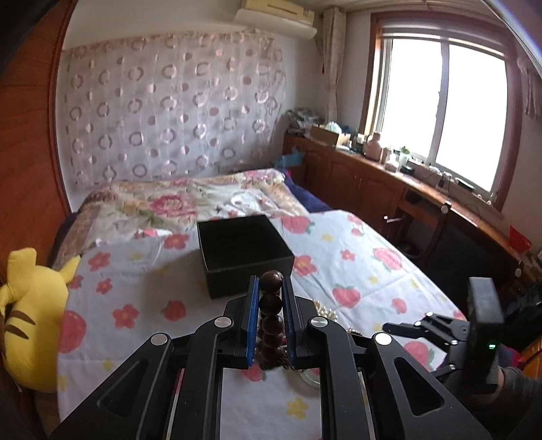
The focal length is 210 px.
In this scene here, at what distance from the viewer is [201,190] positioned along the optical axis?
3.983 feet

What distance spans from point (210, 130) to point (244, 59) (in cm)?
83.4

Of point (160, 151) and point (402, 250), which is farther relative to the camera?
point (160, 151)

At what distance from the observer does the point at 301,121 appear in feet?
6.616

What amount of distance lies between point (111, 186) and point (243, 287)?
1.288 metres

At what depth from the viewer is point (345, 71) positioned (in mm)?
1657

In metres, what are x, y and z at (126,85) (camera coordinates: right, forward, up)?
(-1.285, 1.174, 1.291)

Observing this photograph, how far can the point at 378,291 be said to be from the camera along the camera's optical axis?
0.325 metres

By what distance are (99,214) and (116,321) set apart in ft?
2.990

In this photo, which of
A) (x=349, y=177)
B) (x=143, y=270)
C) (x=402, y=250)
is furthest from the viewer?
(x=349, y=177)

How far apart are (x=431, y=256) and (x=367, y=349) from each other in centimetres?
92.5

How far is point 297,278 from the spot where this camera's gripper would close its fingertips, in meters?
0.220

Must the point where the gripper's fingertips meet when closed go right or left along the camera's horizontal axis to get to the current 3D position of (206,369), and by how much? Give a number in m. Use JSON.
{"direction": "left", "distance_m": 0.020}

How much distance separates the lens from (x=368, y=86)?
4.962 ft

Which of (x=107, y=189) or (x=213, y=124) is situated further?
(x=213, y=124)

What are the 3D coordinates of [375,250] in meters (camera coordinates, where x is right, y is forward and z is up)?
(0.238, 0.429, -0.046)

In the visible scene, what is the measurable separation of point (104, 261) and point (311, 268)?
1.299 feet

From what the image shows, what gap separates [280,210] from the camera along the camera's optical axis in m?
1.039

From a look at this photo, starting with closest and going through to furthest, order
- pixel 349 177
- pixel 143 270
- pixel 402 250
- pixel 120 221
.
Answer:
pixel 143 270 → pixel 120 221 → pixel 402 250 → pixel 349 177

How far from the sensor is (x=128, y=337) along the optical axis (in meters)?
0.202

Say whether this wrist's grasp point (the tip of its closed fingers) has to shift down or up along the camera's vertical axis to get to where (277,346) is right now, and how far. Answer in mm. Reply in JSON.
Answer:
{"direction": "down", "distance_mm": 36}

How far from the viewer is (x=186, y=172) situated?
1.955m

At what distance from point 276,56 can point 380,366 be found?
2.452 m

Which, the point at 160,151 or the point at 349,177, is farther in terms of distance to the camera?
the point at 160,151

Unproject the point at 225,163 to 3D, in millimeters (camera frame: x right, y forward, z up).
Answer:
(-483, 2109, 713)

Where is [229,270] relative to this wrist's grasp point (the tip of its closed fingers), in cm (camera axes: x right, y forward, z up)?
(-5.3, 13.3, -1.8)

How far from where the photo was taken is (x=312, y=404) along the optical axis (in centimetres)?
17.0
